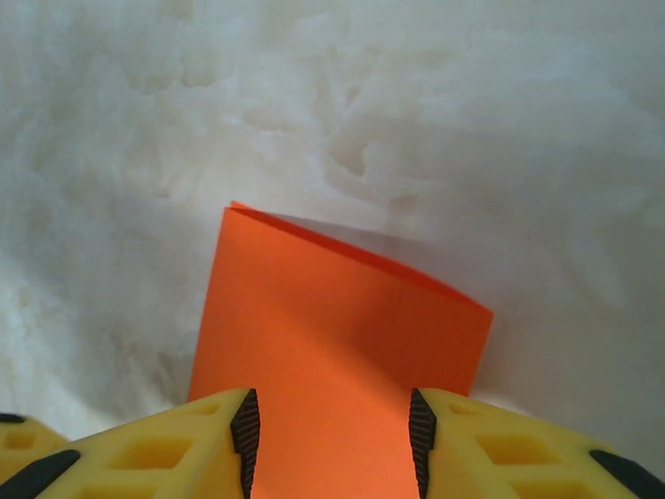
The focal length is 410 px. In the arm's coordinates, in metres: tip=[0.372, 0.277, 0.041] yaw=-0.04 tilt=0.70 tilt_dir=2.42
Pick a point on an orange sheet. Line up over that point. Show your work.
Orange sheet: at (319, 322)
Where the gripper would land: (381, 379)
Error right in the picture ~ -0.020 m
Error up in the picture ~ 0.013 m
Picture right, in the arm's axes = (cos(yaw), sin(yaw)) = (cos(-0.04), sin(-0.04)) = (0.999, -0.040)
Picture up, in the arm's axes = (-sin(yaw), cos(yaw)) = (0.040, 0.999)
Move = error right * picture right + error up * picture up = -0.020 * (0.999, -0.040) + 0.013 * (0.040, 0.999) = (-0.019, 0.014) m
Target = tip + move = (0.372, 0.277) + (-0.019, 0.014) = (0.353, 0.291) m
Length of the move = sqrt((-0.019)**2 + 0.014**2) = 0.024 m
Lined up before the move (within 0.02 m)? 0.024 >= 0.02, so no
